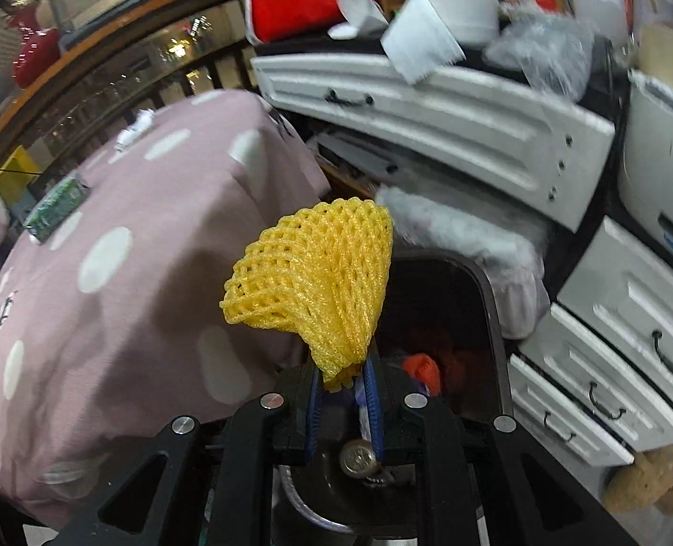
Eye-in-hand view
- From where this photo was taken, how far away is pixel (125, 433)? Round it. Don't use digits.
- Twelve centimetres
- From where this photo was taken, how far away is pixel (552, 269)? Round it. Don't use digits.
- Thirty-six centimetres
- From where this photo was taken, how far away is pixel (480, 405)? Round it. Don't use digits.
- Twenty-eight centimetres
- From where this photo was taken, how far away is pixel (173, 303)? Round it. Don't use digits.
- Fifteen centimetres
- From where this photo was taken, how far away is pixel (247, 159)? Round it. Don't use digits.
- Twenty-two centimetres
- From where this photo was taken, how far away is pixel (495, 210)? Round it. Don't use digits.
- Forty-two centimetres
